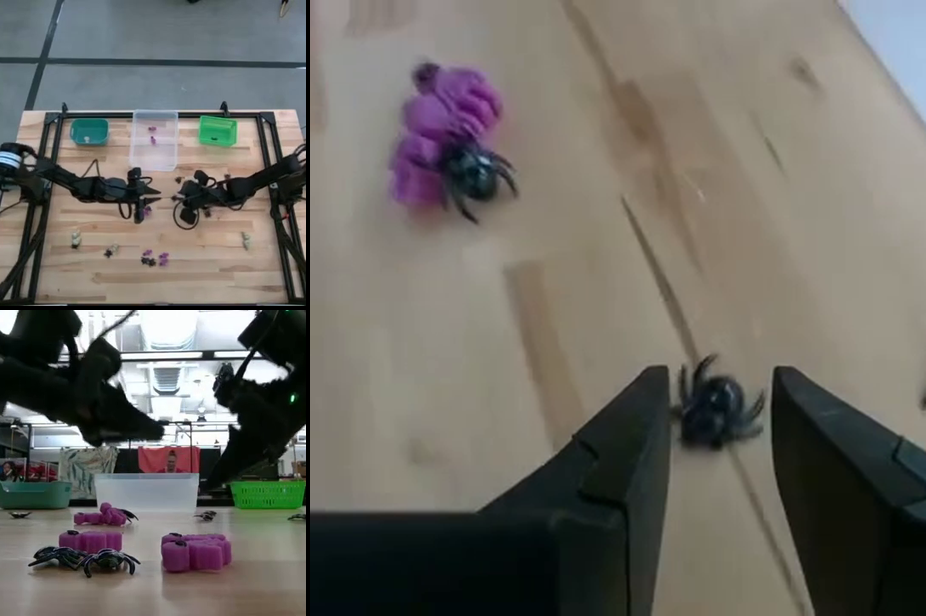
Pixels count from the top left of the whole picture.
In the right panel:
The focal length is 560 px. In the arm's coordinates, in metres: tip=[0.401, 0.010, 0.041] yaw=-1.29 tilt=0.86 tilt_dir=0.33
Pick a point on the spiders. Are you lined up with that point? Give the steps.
Spiders: at (717, 407)
Where the gripper would land if lowered vertically: (725, 457)
Gap right in the image ~ -0.002 m
Gap up in the image ~ 0.013 m
Image right, in the arm's axes = (cos(yaw), sin(yaw)) = (cos(-1.29), sin(-1.29)) = (0.277, -0.961)
Image up, in the arm's axes = (-sin(yaw), cos(yaw)) = (0.961, 0.277)
Move = gap right * image right + gap up * image up = -0.002 * (0.277, -0.961) + 0.013 * (0.961, 0.277) = (0.012, 0.006) m
New position = tip + move = (0.401, 0.010) + (0.012, 0.006) = (0.413, 0.016) m
Length of the move = sqrt(0.012**2 + 0.006**2) = 0.013 m
Lined up (within 0.02 m)? 0.013 < 0.02, so yes
